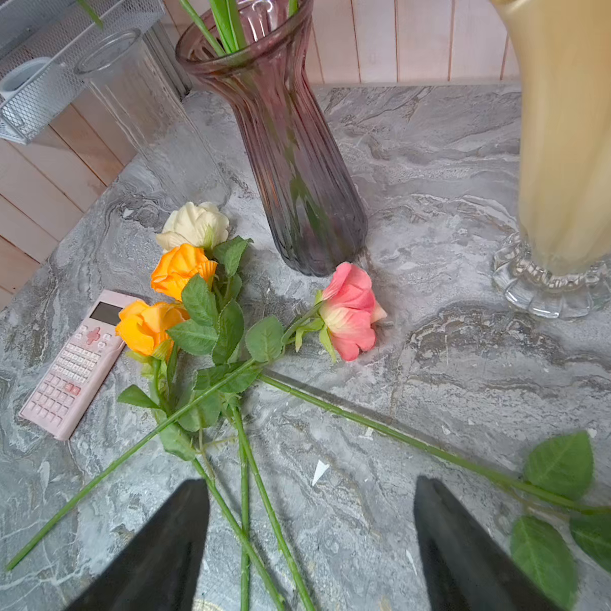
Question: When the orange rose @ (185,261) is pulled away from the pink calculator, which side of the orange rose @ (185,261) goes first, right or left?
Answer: Right

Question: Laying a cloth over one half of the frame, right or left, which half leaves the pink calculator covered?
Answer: Left

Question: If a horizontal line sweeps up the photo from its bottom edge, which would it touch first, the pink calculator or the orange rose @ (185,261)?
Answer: The pink calculator

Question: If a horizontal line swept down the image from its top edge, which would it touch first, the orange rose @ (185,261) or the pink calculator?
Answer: The orange rose

